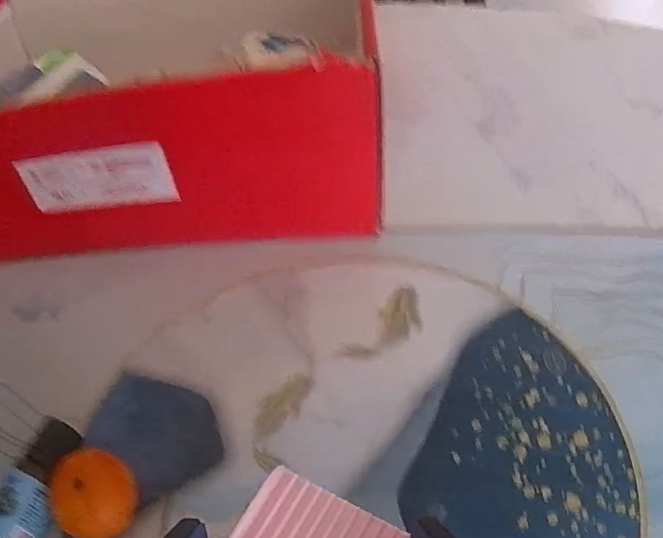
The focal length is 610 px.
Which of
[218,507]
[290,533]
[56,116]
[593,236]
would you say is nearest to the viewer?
[290,533]

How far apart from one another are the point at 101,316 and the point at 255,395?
0.10m

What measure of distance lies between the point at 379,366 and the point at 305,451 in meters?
0.05

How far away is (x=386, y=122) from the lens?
1.315 feet

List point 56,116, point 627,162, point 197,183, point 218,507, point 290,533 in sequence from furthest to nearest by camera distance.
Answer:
point 627,162
point 197,183
point 56,116
point 218,507
point 290,533

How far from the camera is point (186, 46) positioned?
458mm

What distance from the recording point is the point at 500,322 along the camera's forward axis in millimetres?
287

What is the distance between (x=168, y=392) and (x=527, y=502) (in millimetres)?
166

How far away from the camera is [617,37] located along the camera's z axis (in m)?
0.49

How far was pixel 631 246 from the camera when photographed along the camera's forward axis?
316mm

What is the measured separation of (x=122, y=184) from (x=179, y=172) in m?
0.03

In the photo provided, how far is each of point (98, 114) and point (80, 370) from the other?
0.410 feet

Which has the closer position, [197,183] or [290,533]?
[290,533]

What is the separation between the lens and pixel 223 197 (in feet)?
1.00

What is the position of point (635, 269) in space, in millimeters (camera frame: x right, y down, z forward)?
(163, -6, 305)

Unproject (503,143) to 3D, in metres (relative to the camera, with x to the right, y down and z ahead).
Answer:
(0.109, -0.083, 0.380)

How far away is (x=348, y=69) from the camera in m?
0.24

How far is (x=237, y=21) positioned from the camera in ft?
1.46

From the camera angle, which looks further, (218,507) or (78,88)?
(78,88)

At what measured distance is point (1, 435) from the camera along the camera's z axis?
0.26m

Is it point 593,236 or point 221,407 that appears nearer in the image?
point 221,407

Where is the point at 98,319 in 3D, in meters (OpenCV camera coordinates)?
(-0.122, 0.024, 0.307)

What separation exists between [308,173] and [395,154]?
10.1 cm
